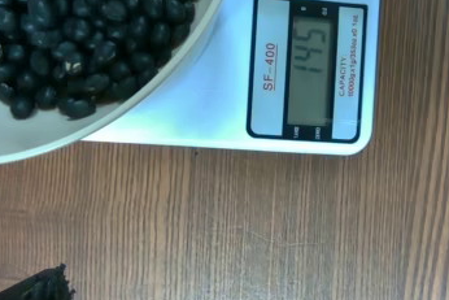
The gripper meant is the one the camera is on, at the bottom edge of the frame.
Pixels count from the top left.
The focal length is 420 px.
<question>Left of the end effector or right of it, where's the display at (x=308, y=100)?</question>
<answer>Right</answer>
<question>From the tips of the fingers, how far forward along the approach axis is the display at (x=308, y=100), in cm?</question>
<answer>12.0 centimeters</answer>
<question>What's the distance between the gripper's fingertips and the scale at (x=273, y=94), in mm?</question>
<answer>119 millimeters</answer>
